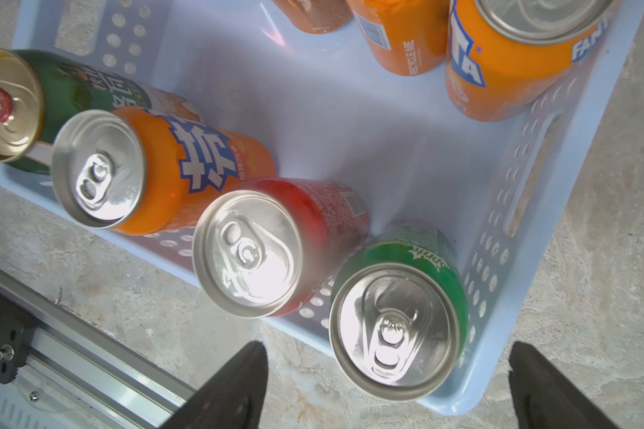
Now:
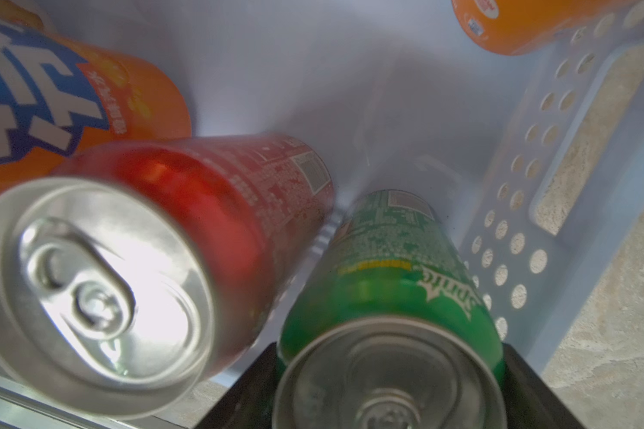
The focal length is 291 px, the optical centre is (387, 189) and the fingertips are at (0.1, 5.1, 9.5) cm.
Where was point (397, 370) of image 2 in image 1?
[398, 298]
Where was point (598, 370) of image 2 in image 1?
[607, 387]
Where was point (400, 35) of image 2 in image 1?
[414, 113]
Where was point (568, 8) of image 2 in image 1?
[501, 97]
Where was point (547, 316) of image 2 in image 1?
[503, 289]
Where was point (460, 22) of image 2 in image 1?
[453, 103]
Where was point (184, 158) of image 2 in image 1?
[289, 184]
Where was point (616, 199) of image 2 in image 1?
[541, 208]
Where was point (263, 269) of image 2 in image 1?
[325, 246]
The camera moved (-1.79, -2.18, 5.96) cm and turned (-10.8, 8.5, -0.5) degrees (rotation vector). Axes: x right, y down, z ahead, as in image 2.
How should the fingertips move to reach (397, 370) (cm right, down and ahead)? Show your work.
Match in image 1: (398, 298)
Lens distortion: small
Corrected for the turn = (398, 298) rotated by (10.8, -8.5, 0.5) degrees = (354, 239)
Parallax in y = 239 - 370 = -131 px
Pixels from centre = 239 - 189 = 50 px
Depth = (focal length * move down - pixels from centre * move ahead) / parallax = (291 * (-2.18) - 50 * 5.96) / (-131) = (-634.38 - 298) / (-131) = -932.38 / (-131) = 7.1 cm
Right of the camera ≈ 0.3 cm
Down from the camera ≈ 4.1 cm
From the fingertips = (right, down, depth) - fingertips = (0.3, 4.1, 7.1) - (0.1, 5.1, 9.5) = (0.2, -1.0, -2.4) cm
Between the fingers? no
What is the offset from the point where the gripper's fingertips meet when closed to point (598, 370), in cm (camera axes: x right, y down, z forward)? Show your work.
Match in image 1: (607, 387)
Lens distortion: small
Corrected for the turn = (607, 387) rotated by (10.8, -8.5, 0.5) degrees = (528, 304)
Parallax in x = 528 - 598 = -70 px
Pixels from centre = 528 - 387 = 141 px
Depth = (focal length * move right - pixels from centre * move ahead) / parallax = (291 * (-1.79) - 141 * 5.96) / (-70) = (-520.89 - 840.36) / (-70) = -1361.25 / (-70) = 19.4 cm
Right of the camera ≈ 14.2 cm
Down from the camera ≈ 11.2 cm
From the fingertips = (right, down, depth) - fingertips = (14.2, 11.2, 19.4) - (0.1, 5.1, 9.5) = (14.1, 6.1, 9.9) cm
Between the fingers? no
